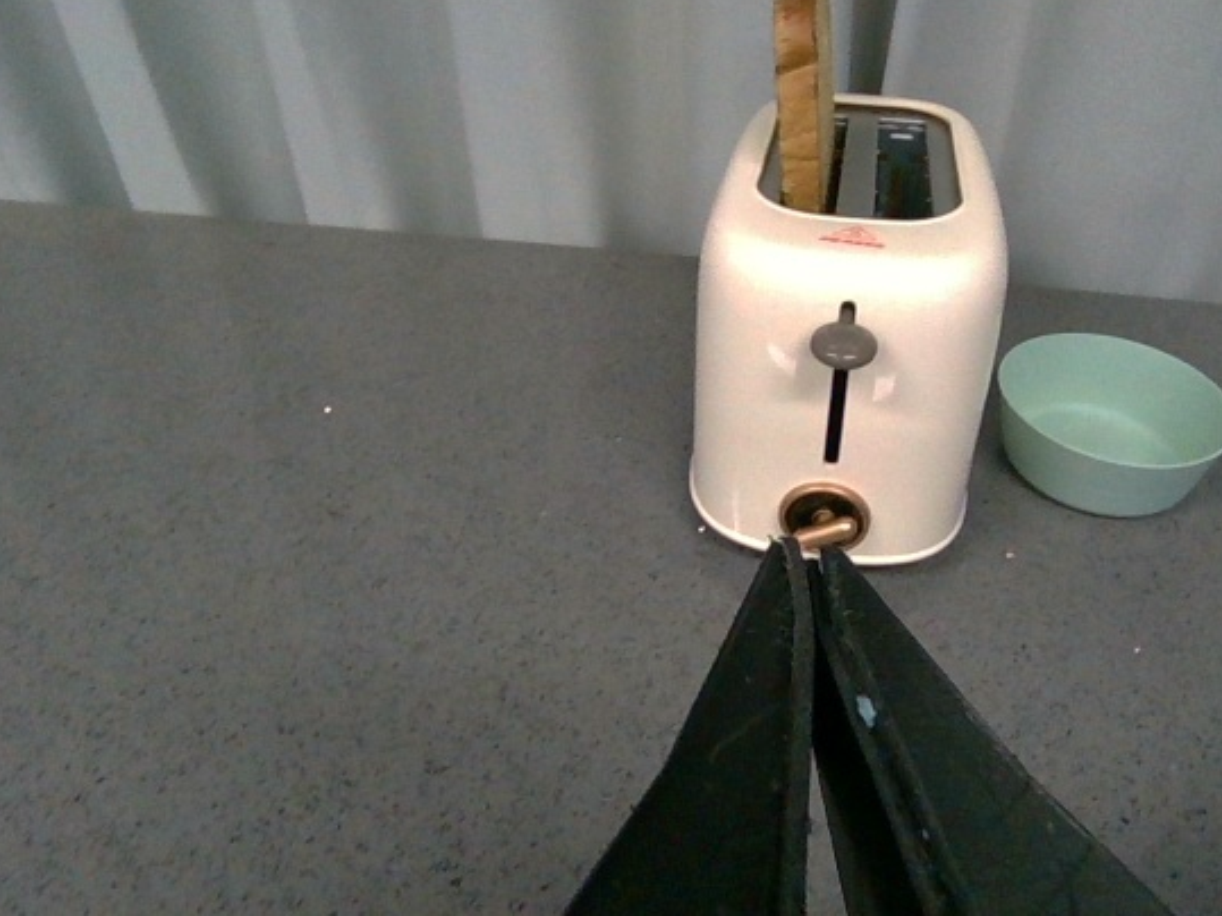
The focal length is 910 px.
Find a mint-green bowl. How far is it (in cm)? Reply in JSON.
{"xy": [1114, 427], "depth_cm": 51.9}
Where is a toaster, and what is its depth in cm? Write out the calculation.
Location: (851, 316)
Edges: (698, 305), (994, 347)
Span in pixels = √((994 - 698)² + (347 - 305)²) = 299 px
Physical span ≈ 11.8 cm
Depth = focal length × physical span / span in pixels = 910 × 11.8 / 299 = 35.9 cm
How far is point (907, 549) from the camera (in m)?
0.40
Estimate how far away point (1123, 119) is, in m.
0.60
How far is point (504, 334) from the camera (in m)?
0.60
